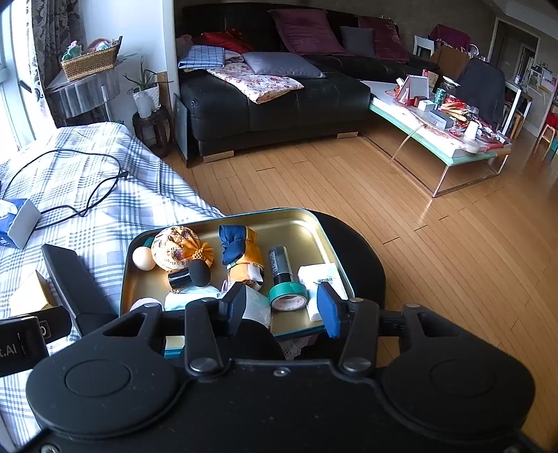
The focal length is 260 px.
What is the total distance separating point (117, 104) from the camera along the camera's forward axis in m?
1.014

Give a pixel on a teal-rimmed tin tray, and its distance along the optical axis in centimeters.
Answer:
[300, 227], 43.7 centimeters

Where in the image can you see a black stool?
(359, 251)

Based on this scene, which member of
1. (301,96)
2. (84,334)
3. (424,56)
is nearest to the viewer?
(84,334)

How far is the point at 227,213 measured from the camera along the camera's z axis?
3.292ft

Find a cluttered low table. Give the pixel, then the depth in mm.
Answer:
[436,129], 1029 mm

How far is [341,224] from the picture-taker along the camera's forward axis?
1.893ft

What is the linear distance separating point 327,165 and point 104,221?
107.5cm

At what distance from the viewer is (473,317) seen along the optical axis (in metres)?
0.716

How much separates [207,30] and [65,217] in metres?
2.180

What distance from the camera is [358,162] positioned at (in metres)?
1.325

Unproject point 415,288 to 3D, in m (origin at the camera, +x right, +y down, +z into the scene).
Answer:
(0.467, 0.213, 0.806)

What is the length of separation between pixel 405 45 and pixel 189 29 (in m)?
2.881

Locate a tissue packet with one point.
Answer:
[321,279]

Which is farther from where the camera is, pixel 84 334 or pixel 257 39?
pixel 257 39

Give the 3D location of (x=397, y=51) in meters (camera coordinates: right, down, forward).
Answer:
(1.334, -2.020, 2.274)

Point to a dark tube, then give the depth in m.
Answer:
[281, 265], 0.354 m

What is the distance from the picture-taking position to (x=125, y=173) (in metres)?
0.500

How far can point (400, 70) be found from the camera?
80.12 inches

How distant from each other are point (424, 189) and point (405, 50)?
7.619 ft

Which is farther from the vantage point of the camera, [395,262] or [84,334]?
[395,262]

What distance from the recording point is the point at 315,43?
1.942 meters

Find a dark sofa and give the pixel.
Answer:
(279, 101)
